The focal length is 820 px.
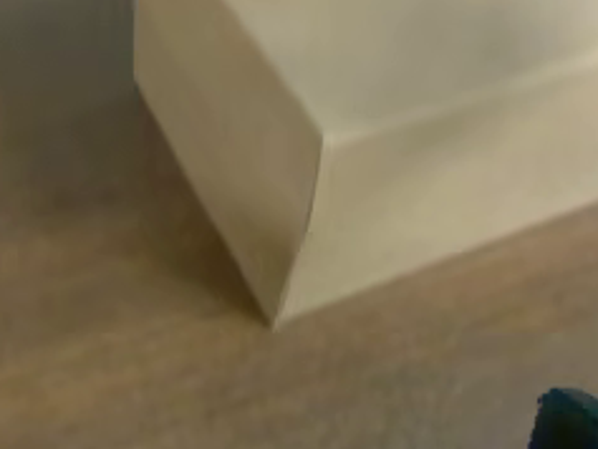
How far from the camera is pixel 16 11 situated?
1.205ft

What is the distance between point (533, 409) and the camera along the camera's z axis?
0.959 feet

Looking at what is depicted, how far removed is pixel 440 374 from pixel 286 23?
13.2 centimetres

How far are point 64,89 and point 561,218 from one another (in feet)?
0.68

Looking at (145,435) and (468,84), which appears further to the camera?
(145,435)

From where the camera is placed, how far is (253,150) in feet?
0.84

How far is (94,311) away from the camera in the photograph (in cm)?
28.3

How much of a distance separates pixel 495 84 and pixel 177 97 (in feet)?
0.40

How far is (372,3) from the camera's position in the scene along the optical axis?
0.797 ft

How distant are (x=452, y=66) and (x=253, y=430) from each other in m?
0.13

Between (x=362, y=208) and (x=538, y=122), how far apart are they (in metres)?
0.06

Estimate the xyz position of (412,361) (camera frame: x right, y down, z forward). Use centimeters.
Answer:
(3.6, 4.6, 29.4)

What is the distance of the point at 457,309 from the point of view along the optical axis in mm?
309

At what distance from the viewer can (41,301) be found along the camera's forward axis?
281mm

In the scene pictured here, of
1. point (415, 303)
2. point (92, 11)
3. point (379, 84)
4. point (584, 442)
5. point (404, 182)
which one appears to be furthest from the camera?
point (92, 11)

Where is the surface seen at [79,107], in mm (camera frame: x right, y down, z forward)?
(-94, -50, 338)

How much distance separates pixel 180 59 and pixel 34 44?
0.11 meters

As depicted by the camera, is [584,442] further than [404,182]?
No

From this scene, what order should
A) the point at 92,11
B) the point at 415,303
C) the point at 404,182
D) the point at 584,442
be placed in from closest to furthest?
the point at 584,442 < the point at 404,182 < the point at 415,303 < the point at 92,11

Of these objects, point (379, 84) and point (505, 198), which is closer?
point (379, 84)

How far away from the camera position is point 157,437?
262mm

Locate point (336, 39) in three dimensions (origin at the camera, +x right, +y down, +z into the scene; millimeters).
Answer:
(10, -52, 232)

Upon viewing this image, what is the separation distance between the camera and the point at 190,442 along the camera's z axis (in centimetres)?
26.3
